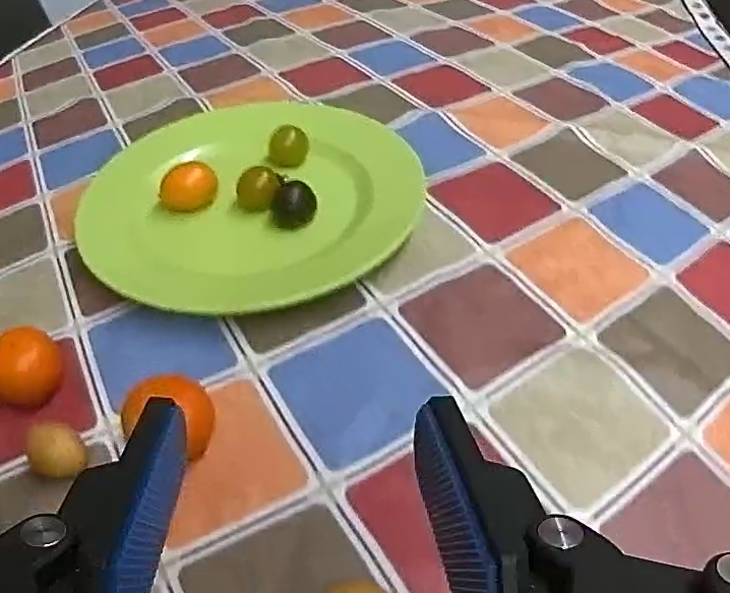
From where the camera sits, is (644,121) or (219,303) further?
(644,121)

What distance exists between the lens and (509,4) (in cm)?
67.7

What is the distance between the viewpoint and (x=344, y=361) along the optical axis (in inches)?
11.81

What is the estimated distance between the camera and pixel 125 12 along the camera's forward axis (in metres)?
0.726

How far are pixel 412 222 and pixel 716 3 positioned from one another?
0.649 metres

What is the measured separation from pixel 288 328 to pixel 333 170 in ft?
0.448

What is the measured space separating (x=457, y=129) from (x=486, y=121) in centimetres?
2.8

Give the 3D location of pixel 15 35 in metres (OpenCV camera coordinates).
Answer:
(-0.686, -0.512, 1.023)

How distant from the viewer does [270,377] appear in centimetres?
29.2

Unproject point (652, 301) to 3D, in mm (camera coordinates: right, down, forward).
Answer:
(159, 5, 322)

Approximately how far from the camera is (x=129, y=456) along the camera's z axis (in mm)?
98

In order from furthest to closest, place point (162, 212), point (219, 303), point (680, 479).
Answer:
point (162, 212) > point (219, 303) > point (680, 479)

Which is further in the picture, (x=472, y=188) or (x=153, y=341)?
(x=472, y=188)

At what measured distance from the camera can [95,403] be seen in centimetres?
28.0

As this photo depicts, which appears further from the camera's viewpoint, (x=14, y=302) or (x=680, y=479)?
(x=14, y=302)

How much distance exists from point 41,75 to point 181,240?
1.270 ft

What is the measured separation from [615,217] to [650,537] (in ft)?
0.701

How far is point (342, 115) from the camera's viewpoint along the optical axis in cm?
43.5

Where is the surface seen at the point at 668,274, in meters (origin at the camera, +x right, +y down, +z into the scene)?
(0.178, -0.010, 0.336)

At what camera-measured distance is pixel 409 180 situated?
37.4cm

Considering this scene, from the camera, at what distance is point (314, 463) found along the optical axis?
260 millimetres

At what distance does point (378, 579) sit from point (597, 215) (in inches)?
10.32

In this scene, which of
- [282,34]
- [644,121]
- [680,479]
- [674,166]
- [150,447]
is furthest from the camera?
[282,34]
